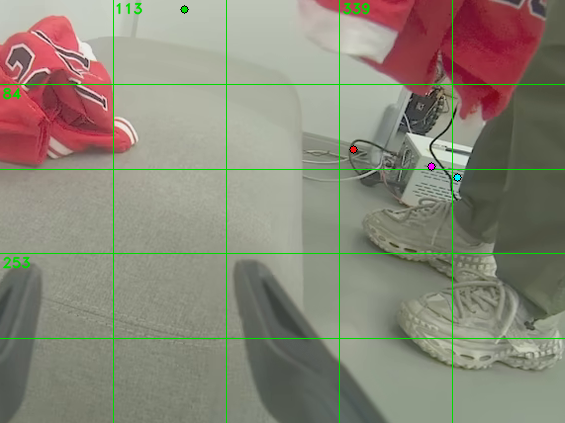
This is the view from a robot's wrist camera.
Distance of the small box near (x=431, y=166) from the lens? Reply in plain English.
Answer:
Somewhere near 159 centimetres.
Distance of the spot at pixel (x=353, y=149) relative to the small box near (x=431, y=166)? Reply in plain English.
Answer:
33 centimetres or so.
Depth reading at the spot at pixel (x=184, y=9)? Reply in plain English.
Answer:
Somewhere near 160 centimetres.
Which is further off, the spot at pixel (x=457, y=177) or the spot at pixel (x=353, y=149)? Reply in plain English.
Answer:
I'd go with the spot at pixel (x=353, y=149).
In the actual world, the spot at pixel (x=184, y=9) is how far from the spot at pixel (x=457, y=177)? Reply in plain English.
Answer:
Just about 98 centimetres.
